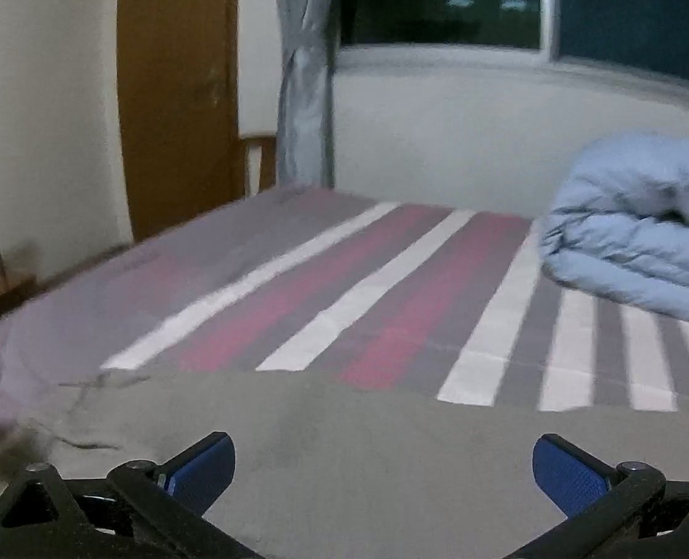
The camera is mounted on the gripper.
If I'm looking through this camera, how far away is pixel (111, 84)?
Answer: 206.7 cm
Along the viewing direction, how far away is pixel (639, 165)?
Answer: 57.8 cm
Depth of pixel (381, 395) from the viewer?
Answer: 44.8 cm
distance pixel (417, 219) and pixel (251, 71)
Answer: 116.9 cm
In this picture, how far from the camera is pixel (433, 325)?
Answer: 57.9 cm
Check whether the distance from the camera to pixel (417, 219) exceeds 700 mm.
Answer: yes
